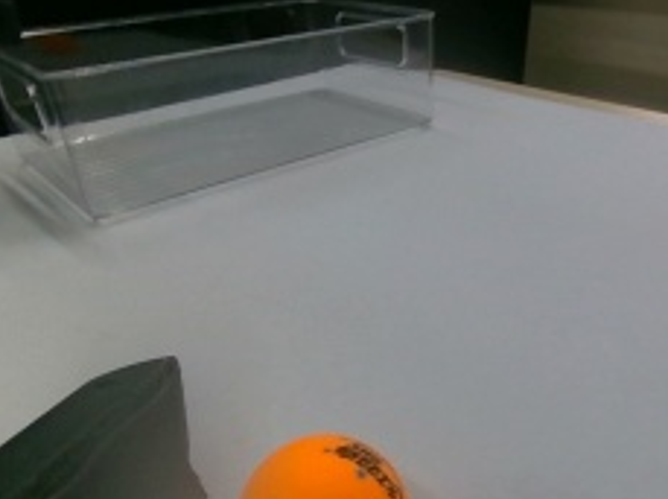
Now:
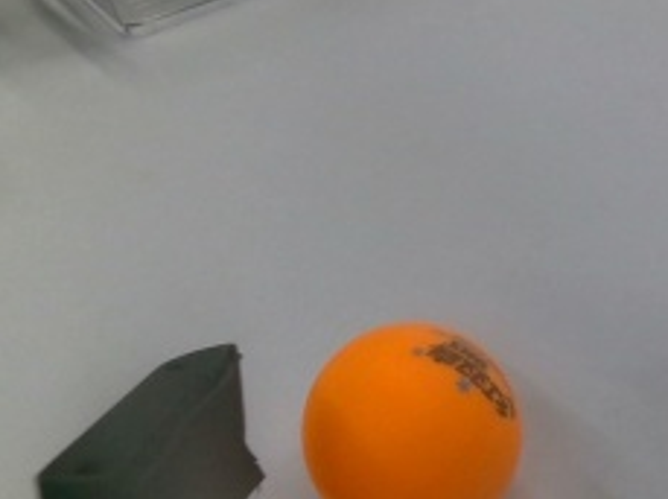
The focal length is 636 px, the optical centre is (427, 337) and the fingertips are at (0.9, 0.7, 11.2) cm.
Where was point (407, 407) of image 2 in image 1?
[316, 491]
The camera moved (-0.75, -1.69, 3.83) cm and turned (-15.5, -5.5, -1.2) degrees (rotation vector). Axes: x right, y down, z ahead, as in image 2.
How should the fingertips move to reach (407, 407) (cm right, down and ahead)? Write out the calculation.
In image 1: (316, 491)
Lens distortion: small
Without the rotation = (316, 491) rotated by (15.5, 5.5, 1.2) degrees = (379, 314)
Parallax in y = 314 − 407 = -93 px
Pixels from centre = 314 − 337 = -23 px
Depth = (focal length × move down − pixels from centre × move ahead) ÷ parallax = (636 × (-1.69) − (-23) × 3.83) ÷ (-93) = (-1074.84 − (-88.09)) ÷ (-93) = -986.75 ÷ (-93) = 10.6 cm
Right of the camera = (x − centre x) × depth ÷ focal length = (407 − 427) × 10.6 ÷ 636 = -0.3 cm
Down from the camera = (y − centre y) × depth ÷ focal length = (407 − 337) × 10.6 ÷ 636 = 1.2 cm
From the fingertips = (right, down, depth) − fingertips = (-0.3, 1.2, 10.6) − (0.9, 0.7, 11.2) = (-1.2, 0.5, -0.6) cm
Is that point where the fingertips would close? yes
